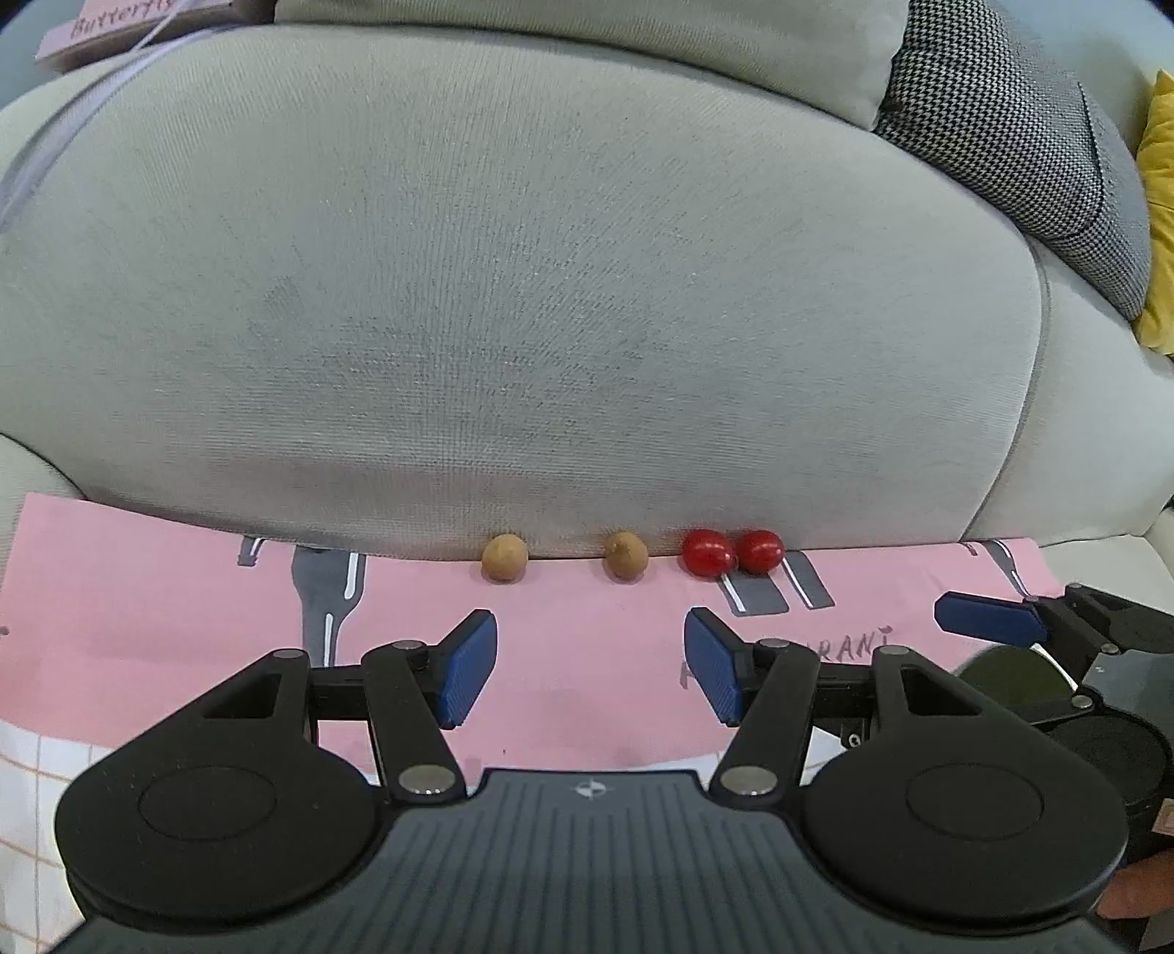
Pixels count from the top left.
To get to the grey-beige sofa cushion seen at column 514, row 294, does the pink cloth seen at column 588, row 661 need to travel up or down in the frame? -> up
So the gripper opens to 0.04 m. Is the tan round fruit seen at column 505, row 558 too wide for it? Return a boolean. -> False
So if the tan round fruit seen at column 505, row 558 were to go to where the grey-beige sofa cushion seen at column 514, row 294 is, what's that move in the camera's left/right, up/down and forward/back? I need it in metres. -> 0.012 to the right, 0.133 up, 0.056 back
